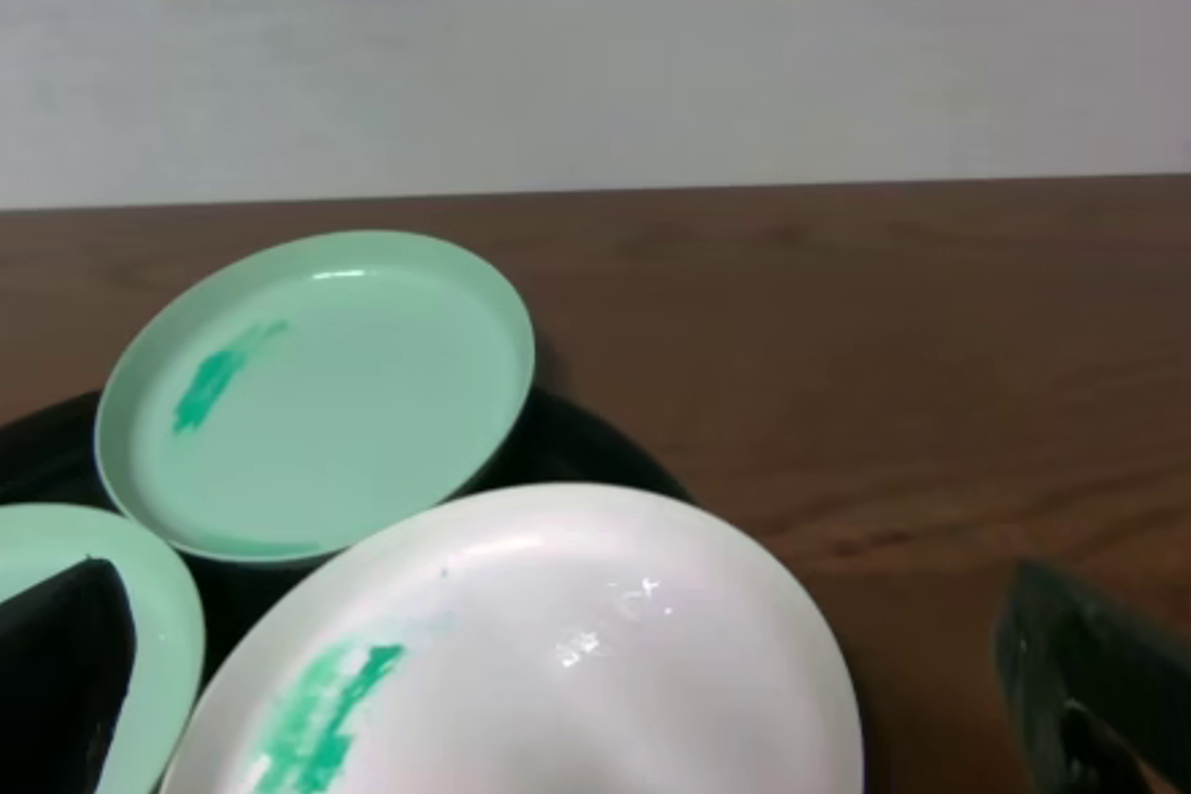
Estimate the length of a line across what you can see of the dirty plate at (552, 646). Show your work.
Real span ~ 17.4 cm
Edges: (241, 644), (835, 644)
Apparent span = 835 - 241 = 594 px
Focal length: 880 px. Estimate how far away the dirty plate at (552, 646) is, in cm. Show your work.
Depth = focal length * real span / apparent span = 880 * 17.4 / 594 = 25.8 cm
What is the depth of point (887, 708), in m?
0.260
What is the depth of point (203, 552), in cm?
30.8
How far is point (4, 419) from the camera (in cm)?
42.1
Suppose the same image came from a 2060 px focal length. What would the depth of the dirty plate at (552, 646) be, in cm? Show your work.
Depth = focal length * real span / apparent span = 2060 * 17.4 / 594 = 60.3 cm
